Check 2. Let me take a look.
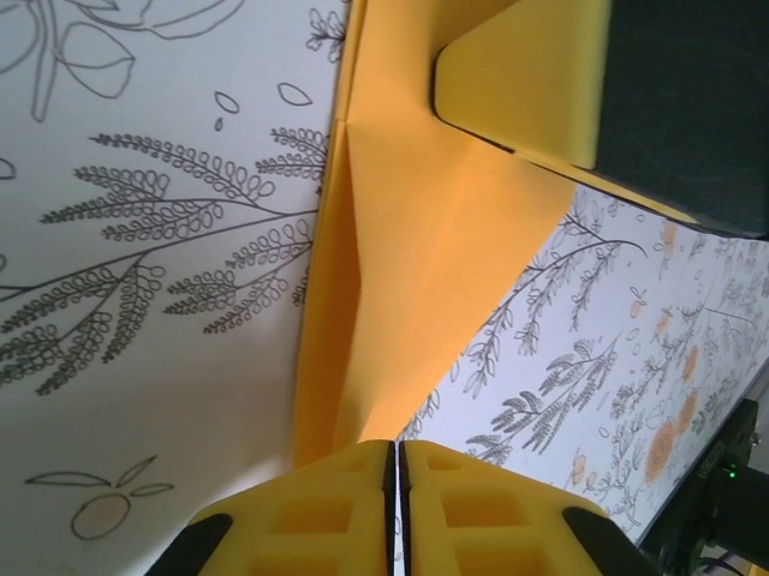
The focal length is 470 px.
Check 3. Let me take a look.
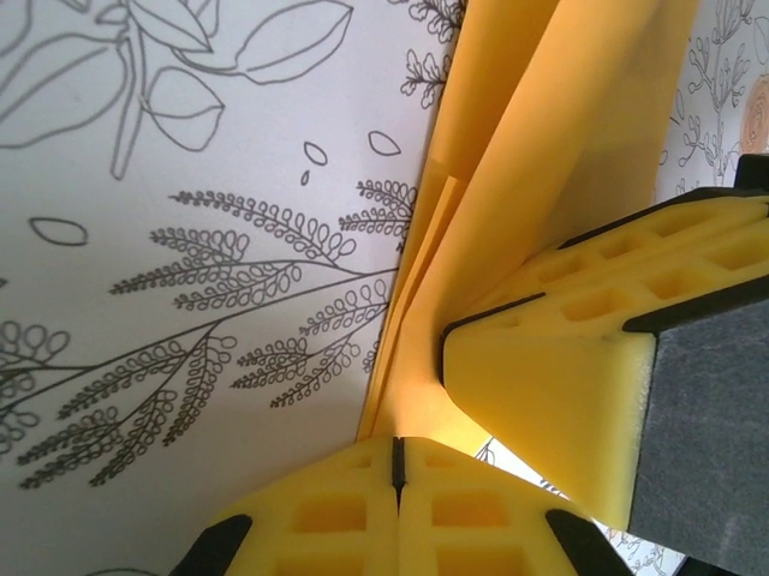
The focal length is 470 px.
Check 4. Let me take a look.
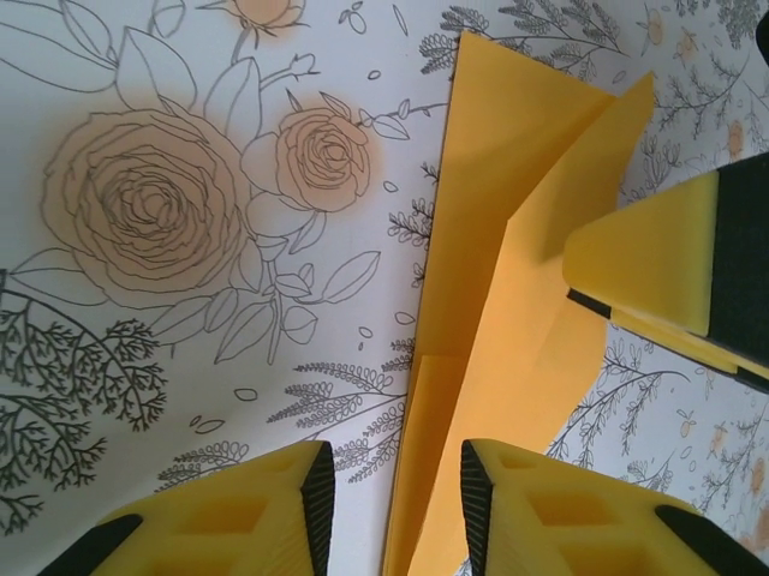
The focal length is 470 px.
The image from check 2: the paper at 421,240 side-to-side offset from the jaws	0.6 cm to the right
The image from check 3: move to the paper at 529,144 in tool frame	2.7 cm to the right, 5.7 cm up, 2.9 cm forward
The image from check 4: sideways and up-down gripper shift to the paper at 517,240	3.4 cm to the right, 2.6 cm up
